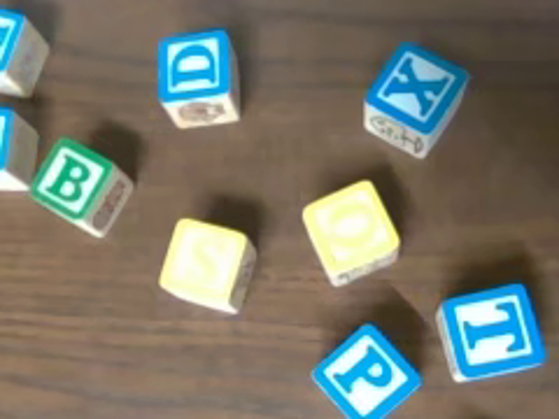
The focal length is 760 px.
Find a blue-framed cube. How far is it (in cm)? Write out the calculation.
Pixel: (364, 375)
Endpoints: (340, 347), (394, 408)
Span in pixels = sqrt((394 - 340)^2 + (408 - 347)^2) = 81 px
Actual span: about 3.0 cm
Depth = focal length * actual span / span in pixels = 760 * 3.0 / 81 = 28.1 cm
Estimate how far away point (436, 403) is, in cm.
30.4
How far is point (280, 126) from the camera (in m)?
0.34
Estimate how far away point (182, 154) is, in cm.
34.9
